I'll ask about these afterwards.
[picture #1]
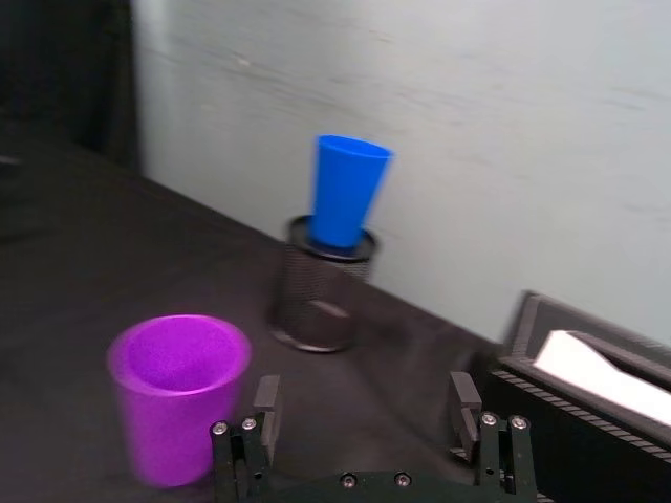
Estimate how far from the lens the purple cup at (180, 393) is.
0.187 meters.
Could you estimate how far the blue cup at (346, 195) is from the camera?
0.322 meters.
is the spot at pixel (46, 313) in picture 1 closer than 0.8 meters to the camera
Yes.
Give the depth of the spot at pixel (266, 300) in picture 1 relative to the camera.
0.421 meters.
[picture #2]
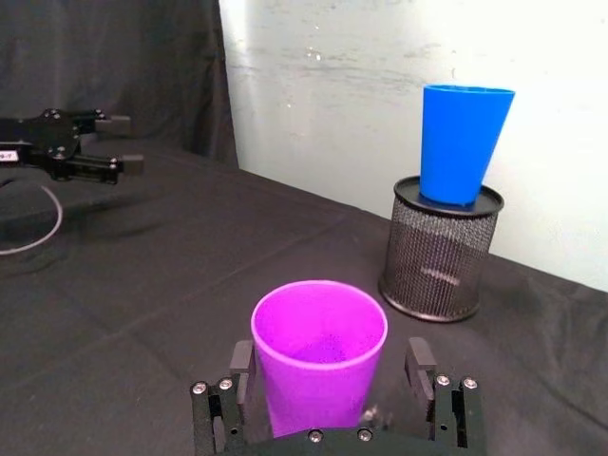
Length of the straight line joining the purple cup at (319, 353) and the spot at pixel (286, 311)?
0.036 meters.
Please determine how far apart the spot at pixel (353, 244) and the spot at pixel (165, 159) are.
0.458 meters.
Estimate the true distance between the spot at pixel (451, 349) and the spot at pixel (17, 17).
0.864 meters.
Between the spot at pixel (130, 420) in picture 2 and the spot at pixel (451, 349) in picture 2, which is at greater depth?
The spot at pixel (451, 349) in picture 2.
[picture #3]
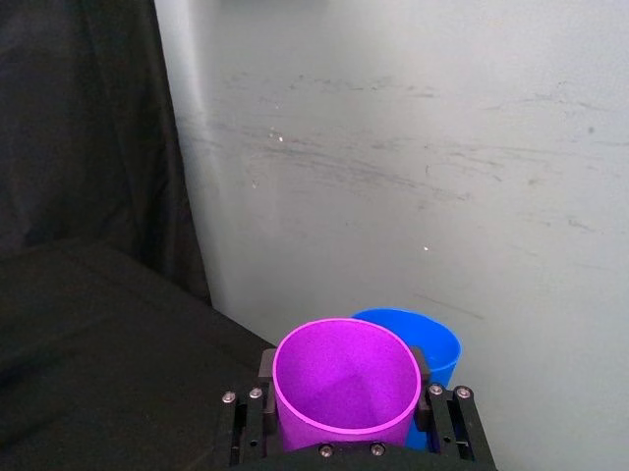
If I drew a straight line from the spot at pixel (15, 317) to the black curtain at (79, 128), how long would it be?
0.375 meters.
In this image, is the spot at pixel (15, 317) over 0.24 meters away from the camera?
Yes.
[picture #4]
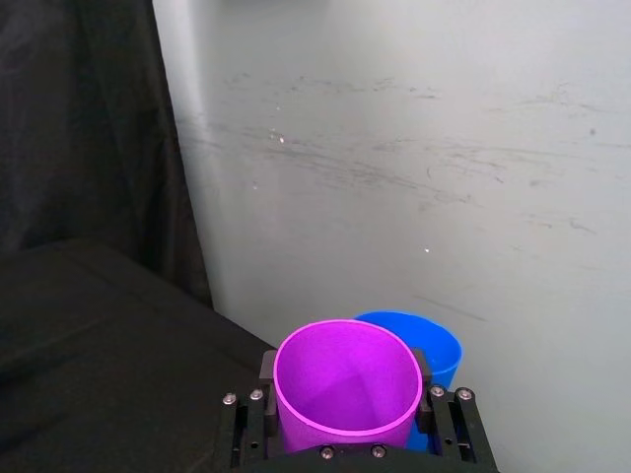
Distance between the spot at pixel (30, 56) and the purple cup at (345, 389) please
0.780 meters.
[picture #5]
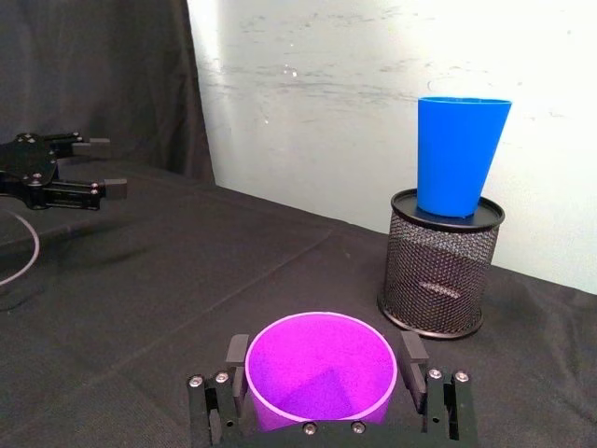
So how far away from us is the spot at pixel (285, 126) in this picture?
0.887 meters.
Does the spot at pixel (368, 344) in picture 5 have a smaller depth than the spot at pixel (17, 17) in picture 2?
Yes.
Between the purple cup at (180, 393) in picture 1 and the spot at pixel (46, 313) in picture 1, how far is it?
0.219 meters.
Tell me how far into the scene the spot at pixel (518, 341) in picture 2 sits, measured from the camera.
0.286 meters.
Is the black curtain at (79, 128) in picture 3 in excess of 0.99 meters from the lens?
No.
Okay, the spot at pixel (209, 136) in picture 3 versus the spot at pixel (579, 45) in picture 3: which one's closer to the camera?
The spot at pixel (579, 45) in picture 3.
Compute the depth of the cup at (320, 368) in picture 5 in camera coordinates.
0.168 meters.
